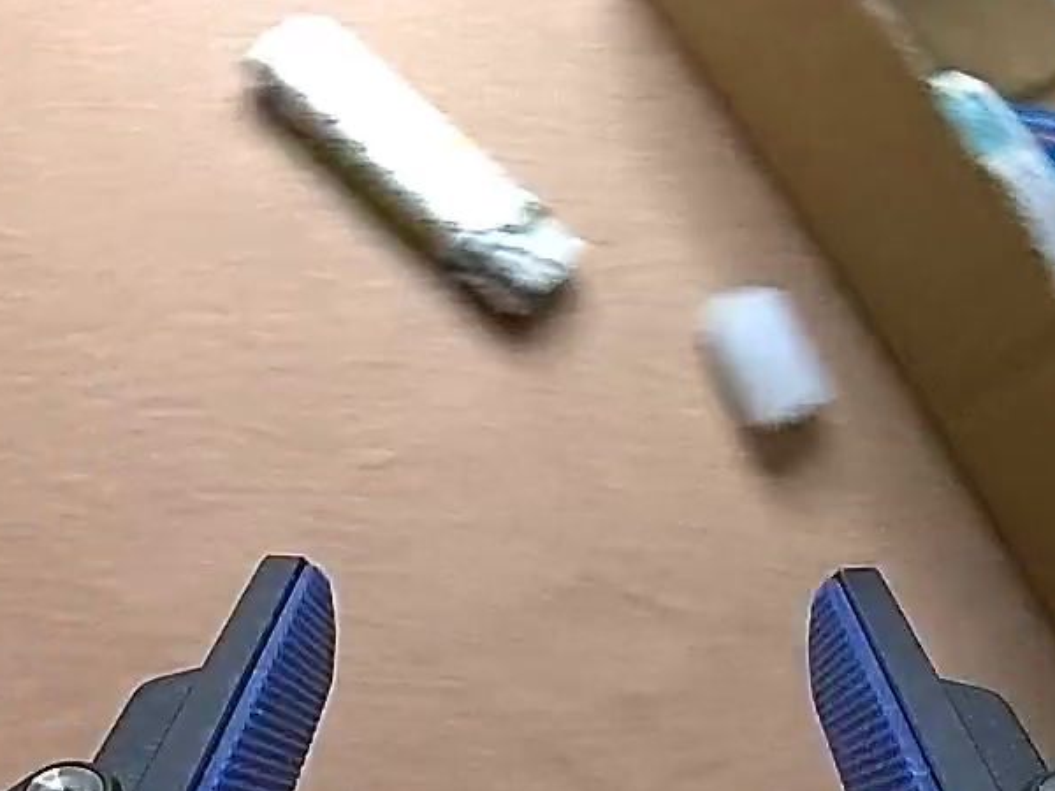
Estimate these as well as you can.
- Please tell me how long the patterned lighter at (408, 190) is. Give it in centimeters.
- 8.8 cm
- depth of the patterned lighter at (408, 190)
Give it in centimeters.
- 22.2 cm
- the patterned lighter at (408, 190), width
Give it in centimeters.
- 2.5 cm
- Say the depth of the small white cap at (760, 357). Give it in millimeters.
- 229 mm
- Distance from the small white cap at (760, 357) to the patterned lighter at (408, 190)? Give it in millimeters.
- 82 mm
